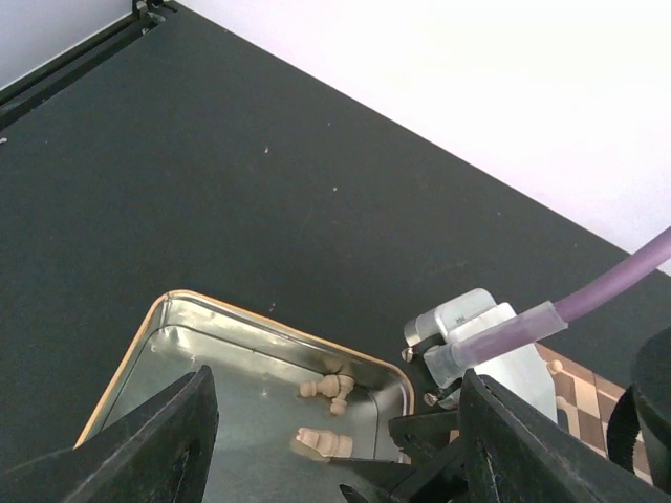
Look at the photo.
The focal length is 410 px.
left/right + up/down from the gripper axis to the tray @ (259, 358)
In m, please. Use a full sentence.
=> The alignment correction needed for the tray @ (259, 358) in the gripper's frame is 0.062m left and 0.133m down.
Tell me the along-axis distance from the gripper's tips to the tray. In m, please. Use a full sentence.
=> Counting only the direction the gripper points, the tray is ahead of the jaw tips by 0.172m.
